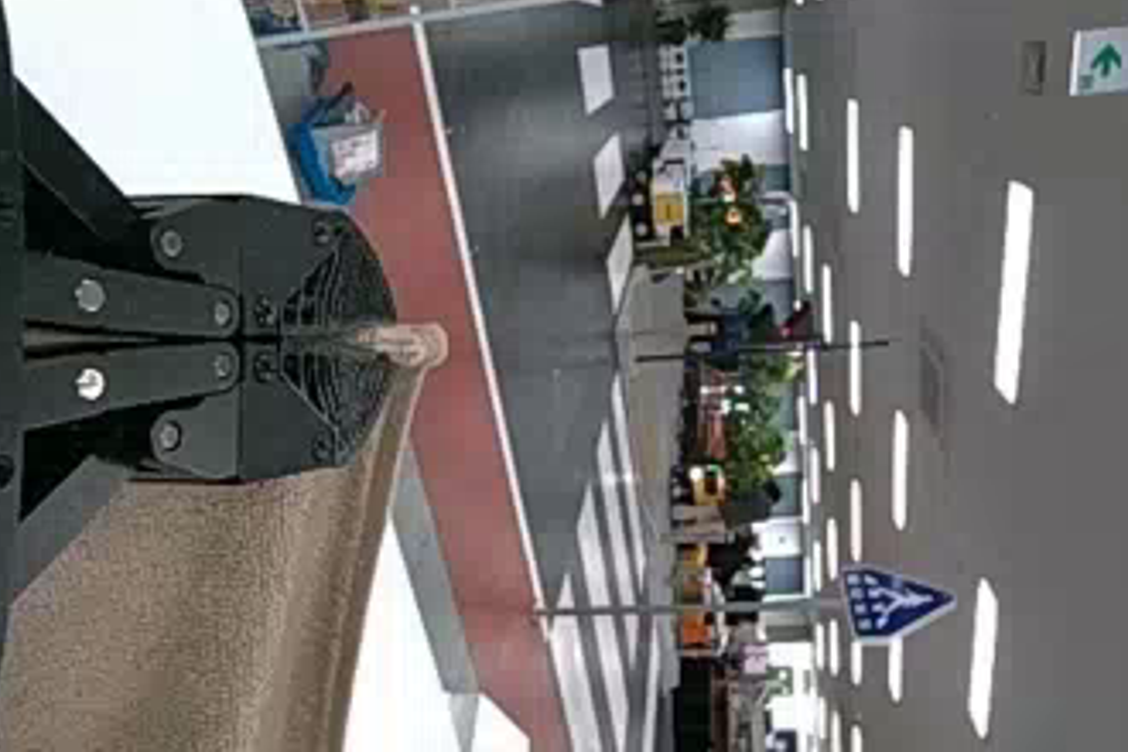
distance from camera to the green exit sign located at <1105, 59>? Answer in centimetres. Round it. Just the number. 269
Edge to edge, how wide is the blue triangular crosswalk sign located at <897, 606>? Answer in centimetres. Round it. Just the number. 50
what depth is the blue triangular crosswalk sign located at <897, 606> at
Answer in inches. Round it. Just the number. 134
